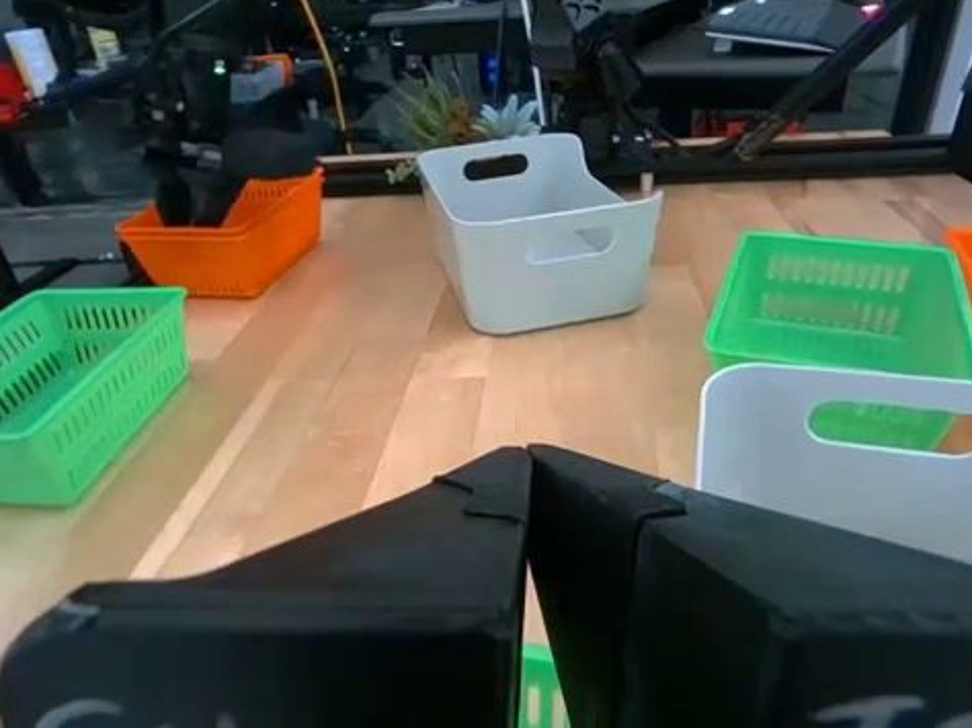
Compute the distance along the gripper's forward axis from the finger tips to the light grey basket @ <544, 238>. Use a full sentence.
The forward distance from the fingertips along the approach axis to the light grey basket @ <544, 238> is 32.8 cm.
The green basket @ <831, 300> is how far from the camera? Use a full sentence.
In this image, the depth of the green basket @ <831, 300> is roughly 41.3 cm.
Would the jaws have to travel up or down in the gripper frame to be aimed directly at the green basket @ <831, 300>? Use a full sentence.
In the gripper's frame, the vertical direction toward the green basket @ <831, 300> is down.
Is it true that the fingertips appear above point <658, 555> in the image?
Yes.
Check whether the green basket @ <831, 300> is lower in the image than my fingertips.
No.
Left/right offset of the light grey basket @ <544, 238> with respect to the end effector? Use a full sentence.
Lining my fingers up with the light grey basket @ <544, 238> takes a sideways move of 3.9 cm right.
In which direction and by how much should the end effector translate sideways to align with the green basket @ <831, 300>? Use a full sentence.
The arm's lateral step to align the jaws with the green basket @ <831, 300> is 21.8 cm right.
